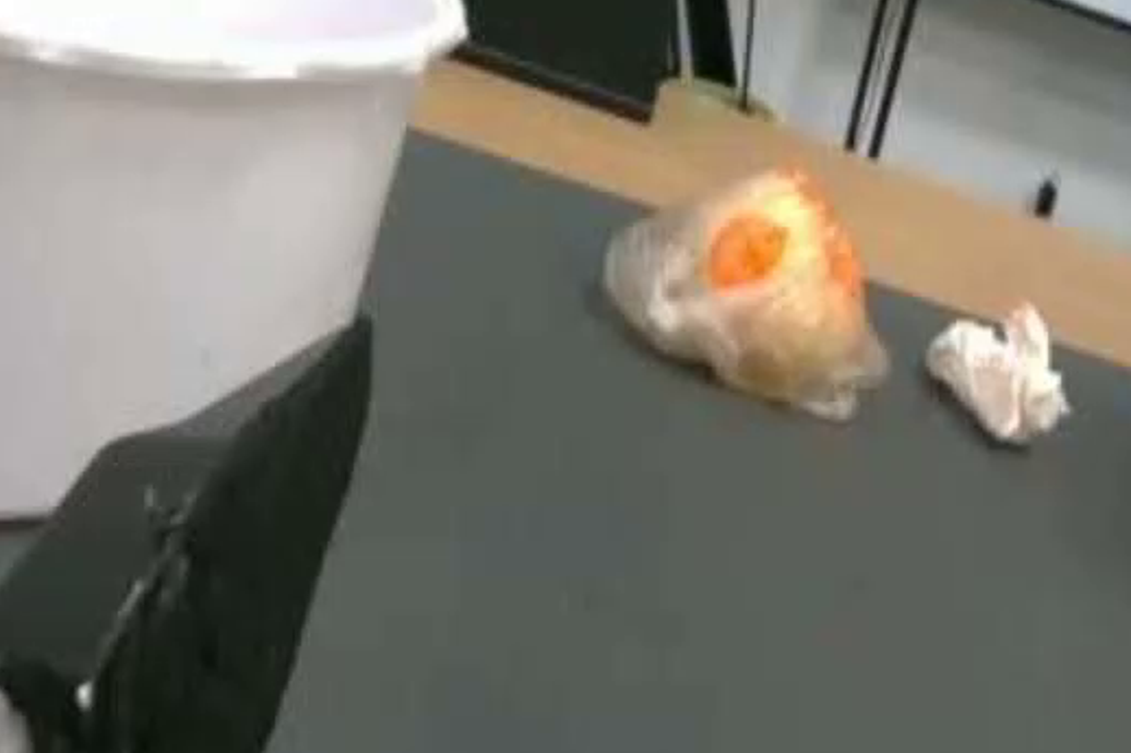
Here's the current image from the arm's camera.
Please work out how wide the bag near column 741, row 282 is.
78 millimeters

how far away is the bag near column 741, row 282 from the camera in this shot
388 millimeters

